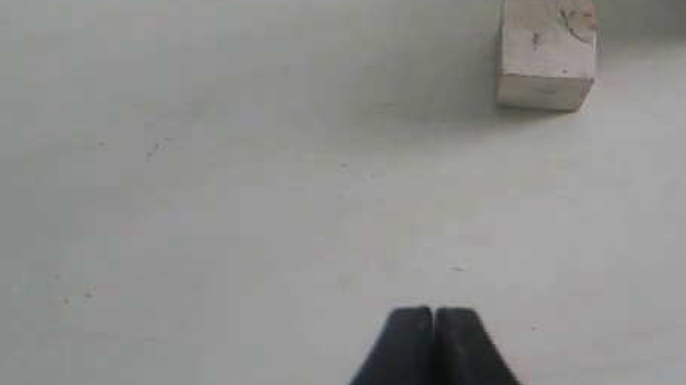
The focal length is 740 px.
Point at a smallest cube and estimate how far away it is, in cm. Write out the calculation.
Pixel: (547, 40)
Edges: (500, 48), (595, 55)
Span in the image = √((595 - 500)² + (55 - 48)²) = 95 px
Physical span ≈ 4.0 cm
Depth = focal length × physical span / span in the image = 740 × 4.0 / 95 = 31.2 cm
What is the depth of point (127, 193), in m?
0.341
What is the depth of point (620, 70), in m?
0.356
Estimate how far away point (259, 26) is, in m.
0.366
